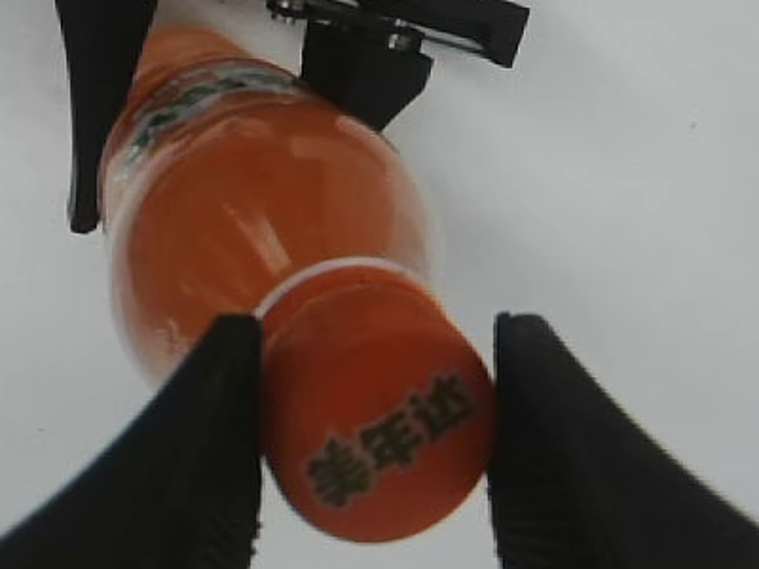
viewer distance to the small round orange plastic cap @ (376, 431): 4.3in
